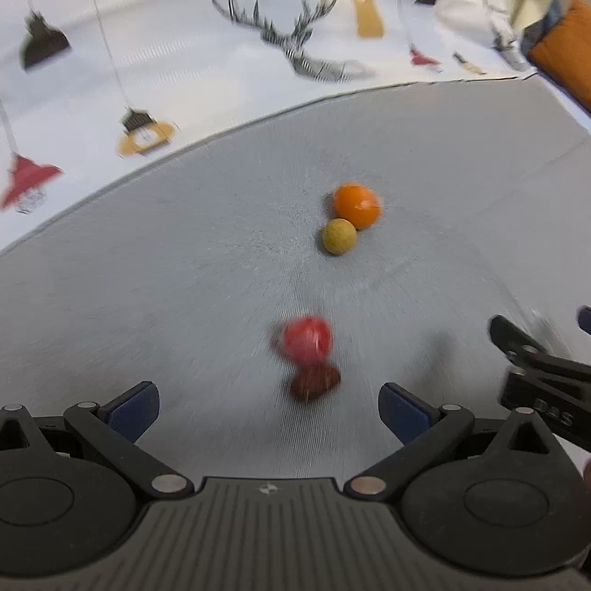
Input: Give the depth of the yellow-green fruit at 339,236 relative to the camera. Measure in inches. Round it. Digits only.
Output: 9
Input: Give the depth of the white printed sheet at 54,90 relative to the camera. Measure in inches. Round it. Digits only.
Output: 10
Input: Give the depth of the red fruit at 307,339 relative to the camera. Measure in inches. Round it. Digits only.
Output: 8
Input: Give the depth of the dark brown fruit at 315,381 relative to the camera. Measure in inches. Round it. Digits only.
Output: 8
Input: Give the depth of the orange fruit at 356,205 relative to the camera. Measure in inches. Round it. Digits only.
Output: 9
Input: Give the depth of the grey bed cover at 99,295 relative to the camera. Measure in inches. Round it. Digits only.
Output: 9
